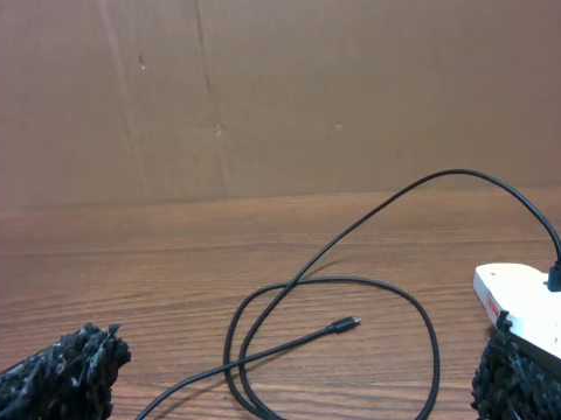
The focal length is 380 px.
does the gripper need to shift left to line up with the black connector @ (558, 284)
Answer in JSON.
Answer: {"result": false}
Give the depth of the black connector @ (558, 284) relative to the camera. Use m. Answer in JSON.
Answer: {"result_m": 0.285}
